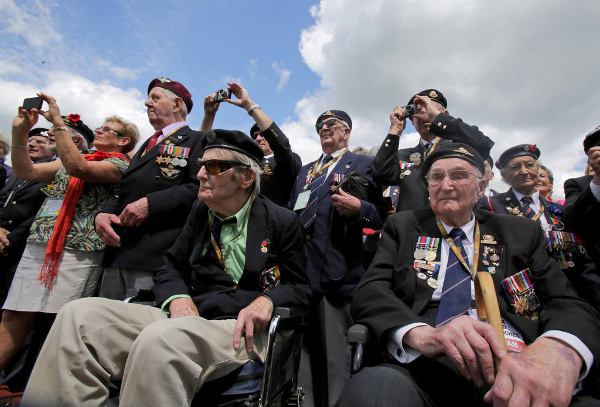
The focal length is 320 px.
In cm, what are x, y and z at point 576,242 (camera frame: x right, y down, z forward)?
(248, 35, 291)

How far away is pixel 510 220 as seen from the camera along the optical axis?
2.03m

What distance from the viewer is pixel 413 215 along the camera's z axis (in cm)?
221

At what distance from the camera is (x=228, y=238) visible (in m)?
2.37

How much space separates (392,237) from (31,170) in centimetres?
393

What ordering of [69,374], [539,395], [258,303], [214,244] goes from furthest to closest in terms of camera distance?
[214,244] → [258,303] → [69,374] → [539,395]

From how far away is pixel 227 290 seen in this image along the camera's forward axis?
215 centimetres

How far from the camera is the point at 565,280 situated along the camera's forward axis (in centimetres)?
174

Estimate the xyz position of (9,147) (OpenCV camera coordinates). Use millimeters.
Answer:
(-5102, -976, 5688)

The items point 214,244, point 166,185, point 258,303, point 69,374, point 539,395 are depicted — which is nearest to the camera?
point 539,395

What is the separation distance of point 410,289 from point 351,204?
104 cm

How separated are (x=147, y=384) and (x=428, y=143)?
11.0 ft

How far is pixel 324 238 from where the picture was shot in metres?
2.90

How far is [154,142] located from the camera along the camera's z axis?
11.3 feet

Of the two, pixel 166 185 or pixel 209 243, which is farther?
pixel 166 185

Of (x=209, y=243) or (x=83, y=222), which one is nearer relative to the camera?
(x=209, y=243)

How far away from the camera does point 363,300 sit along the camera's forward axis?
1.84m

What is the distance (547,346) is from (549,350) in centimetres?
3

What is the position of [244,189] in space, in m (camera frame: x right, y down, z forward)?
(-0.44, -0.11, 2.54)

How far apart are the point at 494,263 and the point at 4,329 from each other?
13.9 feet

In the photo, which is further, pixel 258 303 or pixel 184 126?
pixel 184 126

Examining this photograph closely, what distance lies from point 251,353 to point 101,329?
2.58 ft

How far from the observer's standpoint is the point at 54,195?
11.5 feet
